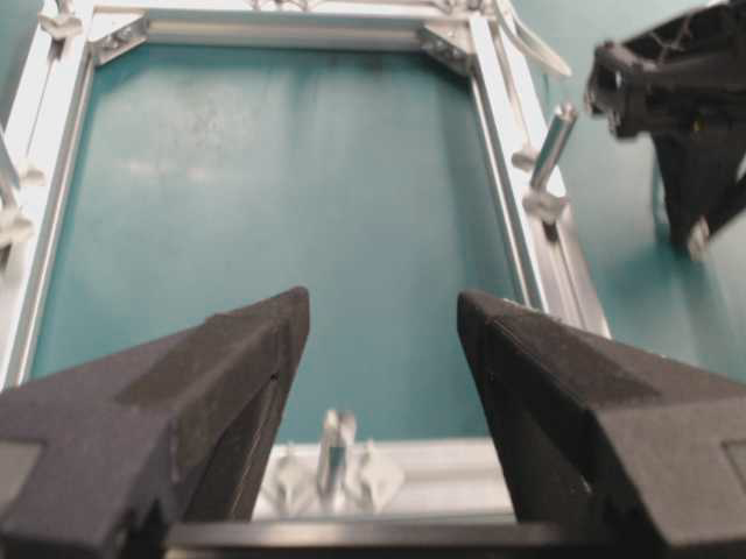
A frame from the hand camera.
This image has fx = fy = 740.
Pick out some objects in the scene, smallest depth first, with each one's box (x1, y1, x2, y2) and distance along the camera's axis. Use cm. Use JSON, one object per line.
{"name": "silver metal frame", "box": [252, 437, 515, 524], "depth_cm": 31.0}
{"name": "silver metal frame", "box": [0, 0, 608, 385], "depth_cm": 37.7}

